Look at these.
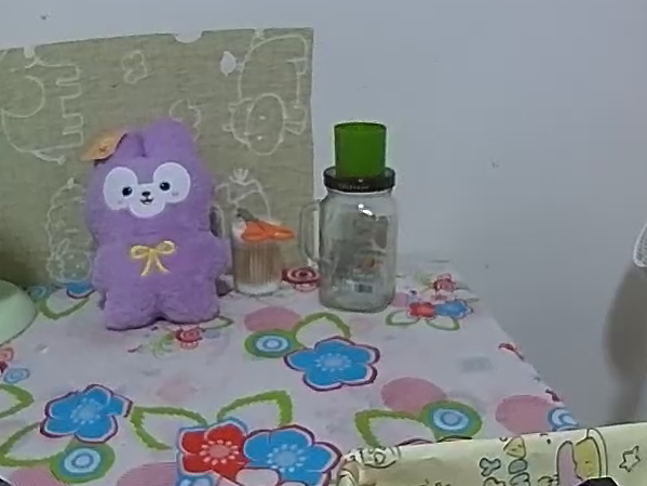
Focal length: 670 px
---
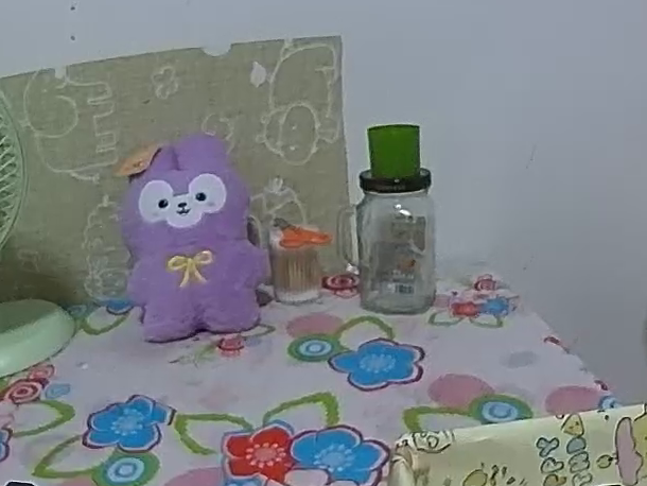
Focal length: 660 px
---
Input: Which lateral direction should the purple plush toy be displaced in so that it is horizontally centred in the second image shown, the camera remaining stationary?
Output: Right
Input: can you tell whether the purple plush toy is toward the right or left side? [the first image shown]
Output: Left
